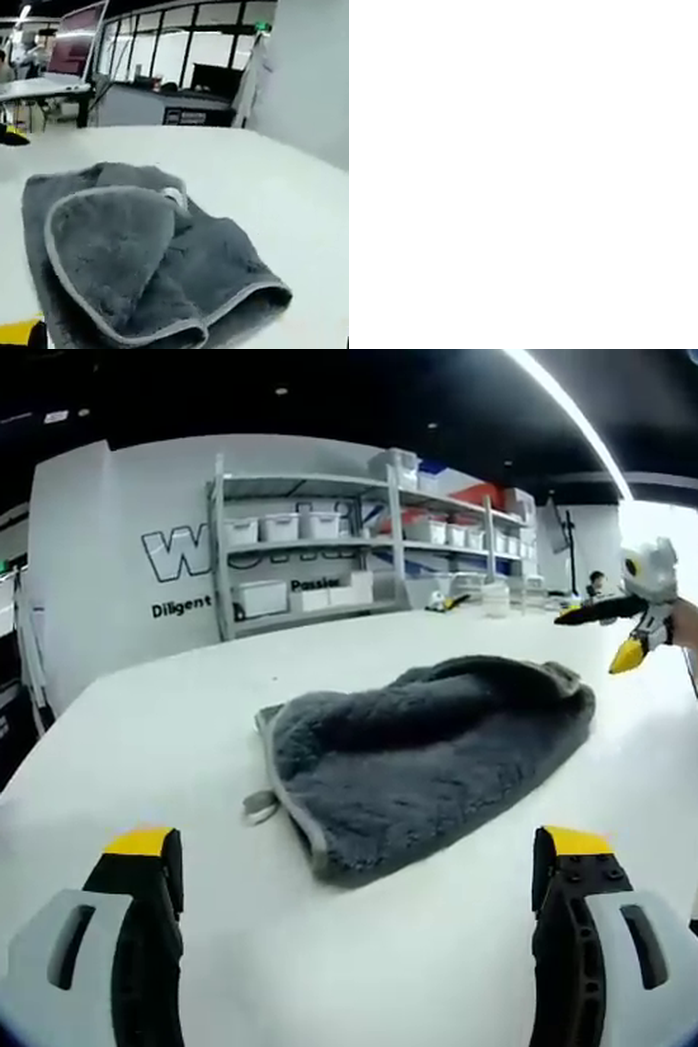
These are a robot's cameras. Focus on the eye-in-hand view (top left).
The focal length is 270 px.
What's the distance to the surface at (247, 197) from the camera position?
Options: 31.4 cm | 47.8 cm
47.8 cm
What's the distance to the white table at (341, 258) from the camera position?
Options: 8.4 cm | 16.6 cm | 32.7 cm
32.7 cm
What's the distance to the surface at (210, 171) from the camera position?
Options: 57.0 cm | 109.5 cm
57.0 cm
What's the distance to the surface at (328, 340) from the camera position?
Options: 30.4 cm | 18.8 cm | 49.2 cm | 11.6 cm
18.8 cm
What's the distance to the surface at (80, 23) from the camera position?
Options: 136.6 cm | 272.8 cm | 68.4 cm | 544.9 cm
68.4 cm
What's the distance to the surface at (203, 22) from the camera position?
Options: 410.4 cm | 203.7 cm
410.4 cm
